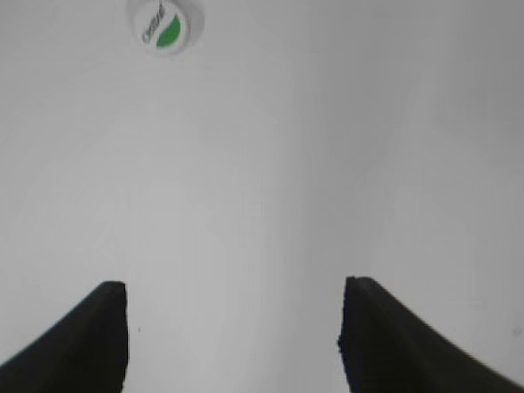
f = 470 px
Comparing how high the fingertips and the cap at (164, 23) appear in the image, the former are lower.
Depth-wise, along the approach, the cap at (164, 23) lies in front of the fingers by 0.212 m.
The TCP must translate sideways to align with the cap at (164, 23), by 0.039 m left.
